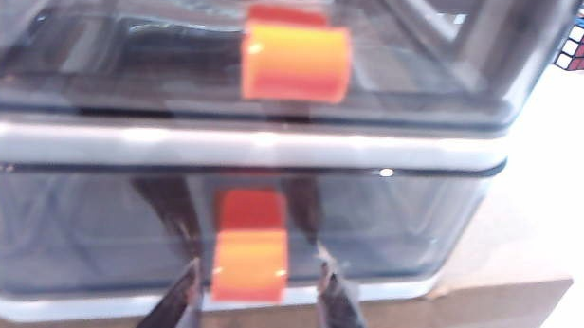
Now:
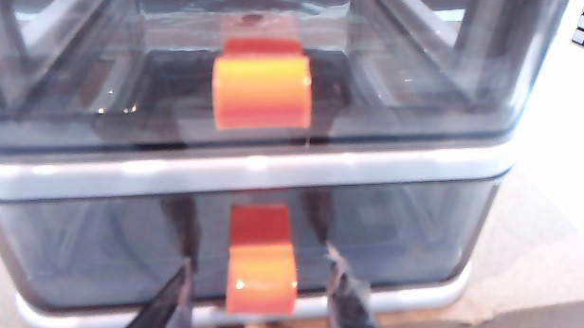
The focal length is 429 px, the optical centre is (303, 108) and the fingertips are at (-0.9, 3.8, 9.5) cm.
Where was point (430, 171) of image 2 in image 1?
[432, 158]
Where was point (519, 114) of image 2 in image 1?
[518, 109]
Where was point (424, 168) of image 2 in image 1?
[427, 155]
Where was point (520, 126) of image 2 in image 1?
[516, 123]
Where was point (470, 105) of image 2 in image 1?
[470, 97]
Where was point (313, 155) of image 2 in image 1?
[321, 136]
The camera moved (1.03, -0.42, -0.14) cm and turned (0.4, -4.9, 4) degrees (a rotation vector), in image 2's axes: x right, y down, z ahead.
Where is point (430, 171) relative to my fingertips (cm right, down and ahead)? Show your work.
Same point in image 1: (432, 158)
Lens distortion: small
With the camera's turn undone = (432, 158) rotated by (-0.4, 4.9, -4) degrees = (477, 152)
Parallax in x = 477 - 430 = 47 px
Pixels from centre = 477 - 303 = 174 px
Depth = (focal length * move right - pixels from centre * move ahead) / parallax = (429 * 1.03 - 174 * (-0.14)) / 47 = (441.87 - (-24.36)) / 47 = 466.23 / 47 = 9.9 cm
Right of the camera = (x - centre x) * depth / focal length = (430 - 303) * 9.9 / 429 = 2.9 cm
Down from the camera = (y - centre y) * depth / focal length = (171 - 108) * 9.9 / 429 = 1.5 cm
From the fingertips = (right, down, depth) - fingertips = (2.9, 1.5, 9.9) - (-0.9, 3.8, 9.5) = (3.8, -2.3, 0.4) cm
Between the fingers? no
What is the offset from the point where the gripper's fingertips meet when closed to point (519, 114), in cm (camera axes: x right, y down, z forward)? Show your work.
Same point in image 1: (518, 109)
Lens distortion: small
With the camera's turn undone = (518, 109) rotated by (-0.4, 4.9, -4) degrees = (566, 95)
Parallax in x = 566 - 519 = 47 px
Pixels from centre = 566 - 303 = 263 px
Depth = (focal length * move right - pixels from centre * move ahead) / parallax = (429 * 1.03 - 263 * (-0.14)) / 47 = (441.87 - (-36.82)) / 47 = 478.69 / 47 = 10.2 cm
Right of the camera = (x - centre x) * depth / focal length = (519 - 303) * 10.2 / 429 = 5.1 cm
Down from the camera = (y - centre y) * depth / focal length = (114 - 108) * 10.2 / 429 = 0.1 cm
From the fingertips = (right, down, depth) - fingertips = (5.1, 0.1, 10.2) - (-0.9, 3.8, 9.5) = (6.0, -3.7, 0.7) cm
Between the fingers? no
